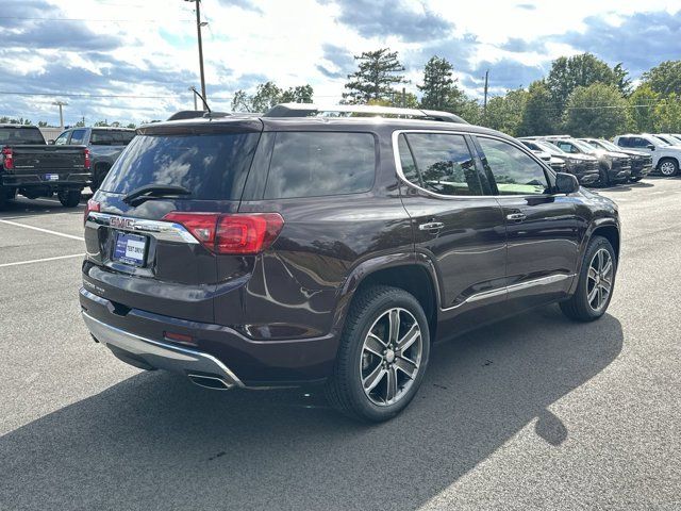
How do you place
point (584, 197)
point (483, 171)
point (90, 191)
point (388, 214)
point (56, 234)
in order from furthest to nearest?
1. point (90, 191)
2. point (56, 234)
3. point (584, 197)
4. point (483, 171)
5. point (388, 214)

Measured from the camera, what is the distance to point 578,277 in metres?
5.16

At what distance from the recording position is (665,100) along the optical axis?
7319 cm

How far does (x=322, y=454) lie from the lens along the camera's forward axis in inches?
125

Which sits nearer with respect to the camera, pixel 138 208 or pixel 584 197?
pixel 138 208

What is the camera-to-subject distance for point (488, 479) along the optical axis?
9.52ft

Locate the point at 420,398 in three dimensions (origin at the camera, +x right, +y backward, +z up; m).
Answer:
(0.51, -3.84, -0.91)

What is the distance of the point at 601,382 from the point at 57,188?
1416 cm

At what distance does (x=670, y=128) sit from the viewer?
6334cm

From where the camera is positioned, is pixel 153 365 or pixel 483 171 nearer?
pixel 153 365

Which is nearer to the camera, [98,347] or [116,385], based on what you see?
[116,385]

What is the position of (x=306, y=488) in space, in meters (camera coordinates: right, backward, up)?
(-0.16, -2.86, -1.10)

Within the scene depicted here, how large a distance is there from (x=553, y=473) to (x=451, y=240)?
58.7 inches

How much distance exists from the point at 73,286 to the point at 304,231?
476cm

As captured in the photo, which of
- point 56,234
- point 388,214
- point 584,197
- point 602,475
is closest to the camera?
point 602,475

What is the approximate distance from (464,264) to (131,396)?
232 cm

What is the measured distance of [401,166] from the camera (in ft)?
12.2

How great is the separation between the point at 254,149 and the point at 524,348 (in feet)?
9.35

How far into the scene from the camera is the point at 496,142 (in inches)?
180

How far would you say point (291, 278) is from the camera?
3016 millimetres

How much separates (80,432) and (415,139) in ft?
8.72

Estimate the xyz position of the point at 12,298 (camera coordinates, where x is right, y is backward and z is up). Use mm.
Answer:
(-3466, -6359, -455)

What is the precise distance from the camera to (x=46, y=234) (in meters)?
11.0
